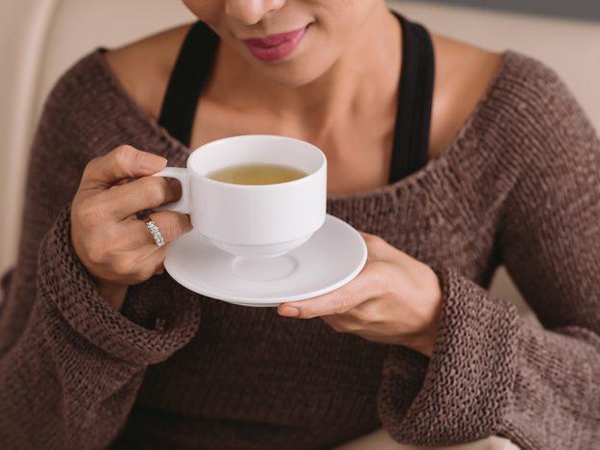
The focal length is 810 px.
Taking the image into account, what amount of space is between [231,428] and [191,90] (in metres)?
0.48

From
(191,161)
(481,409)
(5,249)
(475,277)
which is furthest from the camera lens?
(5,249)

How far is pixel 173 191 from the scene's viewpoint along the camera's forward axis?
0.76m

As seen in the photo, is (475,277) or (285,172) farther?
(475,277)

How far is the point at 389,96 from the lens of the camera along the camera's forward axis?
3.61 feet

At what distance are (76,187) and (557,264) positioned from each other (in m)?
0.64

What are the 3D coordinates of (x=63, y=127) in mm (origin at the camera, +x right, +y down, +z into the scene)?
(-317, -130, 1093)

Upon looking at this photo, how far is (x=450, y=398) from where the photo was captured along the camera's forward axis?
35.1 inches

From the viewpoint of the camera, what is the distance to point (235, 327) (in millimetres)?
1072

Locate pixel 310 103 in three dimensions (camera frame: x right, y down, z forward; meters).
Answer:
(0.01, -0.17, 1.11)

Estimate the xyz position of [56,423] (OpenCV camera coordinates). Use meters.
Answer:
(-0.32, 0.26, 1.07)

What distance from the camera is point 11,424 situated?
3.59 ft

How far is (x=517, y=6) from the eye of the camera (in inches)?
65.2

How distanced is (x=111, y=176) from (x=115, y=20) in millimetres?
833

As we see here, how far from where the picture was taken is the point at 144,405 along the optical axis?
119 centimetres

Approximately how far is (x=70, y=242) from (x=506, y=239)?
57 centimetres

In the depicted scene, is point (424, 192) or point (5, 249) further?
point (5, 249)

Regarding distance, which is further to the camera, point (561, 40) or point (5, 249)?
point (5, 249)

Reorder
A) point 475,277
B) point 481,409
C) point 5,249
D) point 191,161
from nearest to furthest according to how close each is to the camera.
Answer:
point 191,161, point 481,409, point 475,277, point 5,249

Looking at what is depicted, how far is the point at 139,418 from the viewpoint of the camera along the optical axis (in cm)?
121

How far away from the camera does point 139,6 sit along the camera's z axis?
1520 millimetres

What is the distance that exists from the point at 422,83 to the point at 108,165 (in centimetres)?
49
